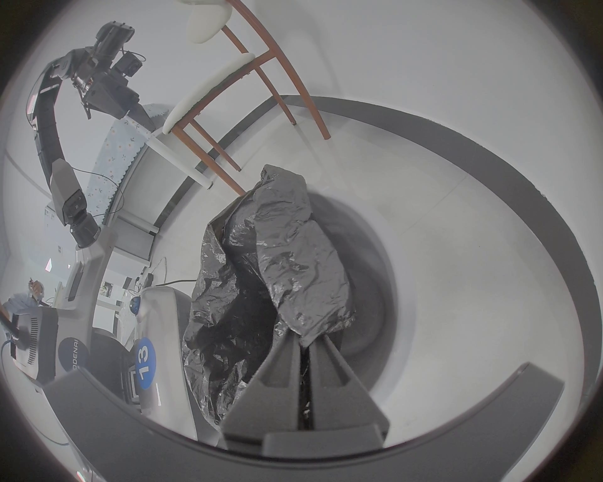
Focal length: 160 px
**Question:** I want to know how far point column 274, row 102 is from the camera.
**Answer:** 115.8 cm.

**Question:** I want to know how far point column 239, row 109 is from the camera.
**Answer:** 109.3 cm.

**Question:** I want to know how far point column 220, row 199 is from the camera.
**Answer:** 83.6 cm.

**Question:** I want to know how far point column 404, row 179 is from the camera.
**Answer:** 34.2 cm.

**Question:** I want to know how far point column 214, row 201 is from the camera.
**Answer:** 86.4 cm.

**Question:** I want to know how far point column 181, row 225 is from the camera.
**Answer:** 105.1 cm.

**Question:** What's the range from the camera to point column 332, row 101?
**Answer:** 56.2 cm.

